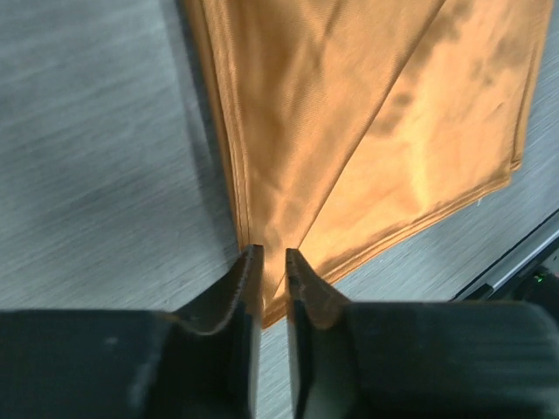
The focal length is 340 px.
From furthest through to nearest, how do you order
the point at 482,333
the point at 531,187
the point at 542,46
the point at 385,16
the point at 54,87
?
the point at 531,187 > the point at 542,46 > the point at 385,16 > the point at 54,87 > the point at 482,333

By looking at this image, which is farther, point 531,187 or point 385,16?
point 531,187

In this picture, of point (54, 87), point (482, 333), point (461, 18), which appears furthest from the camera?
point (461, 18)

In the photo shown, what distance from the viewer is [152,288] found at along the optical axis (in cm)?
15.3

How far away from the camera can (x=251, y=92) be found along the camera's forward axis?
139mm

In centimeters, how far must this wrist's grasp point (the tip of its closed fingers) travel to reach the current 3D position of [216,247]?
3.0

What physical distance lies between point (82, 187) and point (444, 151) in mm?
208

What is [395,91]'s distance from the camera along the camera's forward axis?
0.182 metres

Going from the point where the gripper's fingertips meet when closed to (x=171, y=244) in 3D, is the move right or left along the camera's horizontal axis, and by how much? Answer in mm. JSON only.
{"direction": "left", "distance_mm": 44}

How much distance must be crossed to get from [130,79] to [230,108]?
0.121 ft

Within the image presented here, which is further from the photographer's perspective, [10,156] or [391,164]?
[391,164]

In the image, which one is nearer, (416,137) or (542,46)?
(416,137)

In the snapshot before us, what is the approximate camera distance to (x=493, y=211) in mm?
302

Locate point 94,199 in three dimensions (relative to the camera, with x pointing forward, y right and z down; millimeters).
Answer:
(127, -69, -4)

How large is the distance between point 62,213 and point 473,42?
0.755 ft

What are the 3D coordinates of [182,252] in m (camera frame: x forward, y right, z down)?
(0.154, -0.044, 0.019)

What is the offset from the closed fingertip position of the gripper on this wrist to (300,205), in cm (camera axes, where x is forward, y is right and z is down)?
(2.4, 1.4, -2.1)

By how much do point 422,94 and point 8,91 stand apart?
0.618ft

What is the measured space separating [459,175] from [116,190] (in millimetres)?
224

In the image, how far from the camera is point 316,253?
195mm

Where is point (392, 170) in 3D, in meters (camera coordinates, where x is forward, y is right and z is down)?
(0.203, 0.067, -0.024)

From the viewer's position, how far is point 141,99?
0.122m

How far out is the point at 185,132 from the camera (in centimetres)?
13.5

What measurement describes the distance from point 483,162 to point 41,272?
0.917 ft

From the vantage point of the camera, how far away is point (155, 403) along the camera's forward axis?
32 millimetres

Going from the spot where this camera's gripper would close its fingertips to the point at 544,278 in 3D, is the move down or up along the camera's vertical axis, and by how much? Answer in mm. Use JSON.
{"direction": "down", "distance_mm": 58}

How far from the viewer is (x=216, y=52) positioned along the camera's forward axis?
0.409ft
